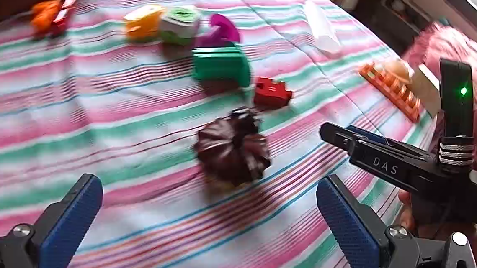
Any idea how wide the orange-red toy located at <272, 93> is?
~31 mm
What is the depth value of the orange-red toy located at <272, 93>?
~287 mm
